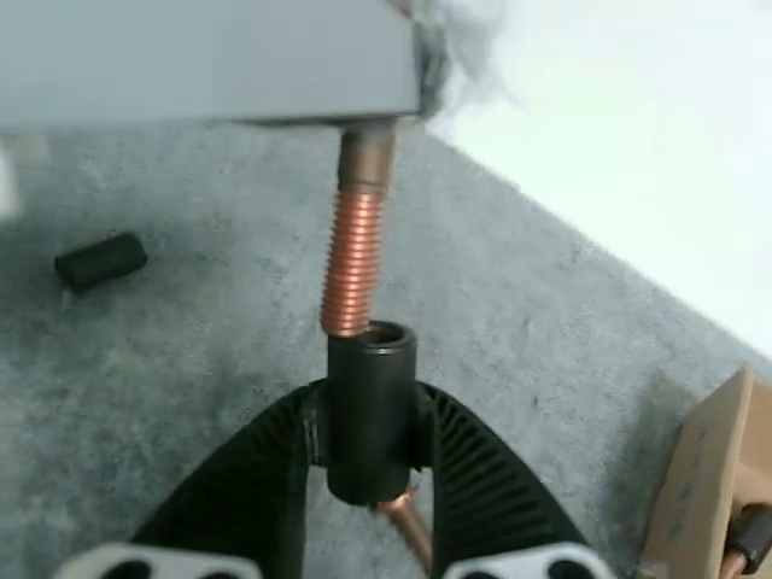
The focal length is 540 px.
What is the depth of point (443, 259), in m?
0.35
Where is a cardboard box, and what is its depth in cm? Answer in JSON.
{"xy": [712, 484], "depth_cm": 22.6}
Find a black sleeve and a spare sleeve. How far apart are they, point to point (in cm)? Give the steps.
Black sleeve: at (372, 404), depth ≈ 11.2 cm
Spare sleeve: at (103, 261), depth ≈ 23.7 cm
Difference across the image ≈ 12.8 cm
Depth difference = 23.7 - 11.2 = 12.5 cm
Total distance = sqrt(difference across the image^2 + depth difference^2) = sqrt(12.8^2 + 12.5^2) = 17.9 cm
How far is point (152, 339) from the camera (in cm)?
23.3
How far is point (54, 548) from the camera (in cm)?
16.6
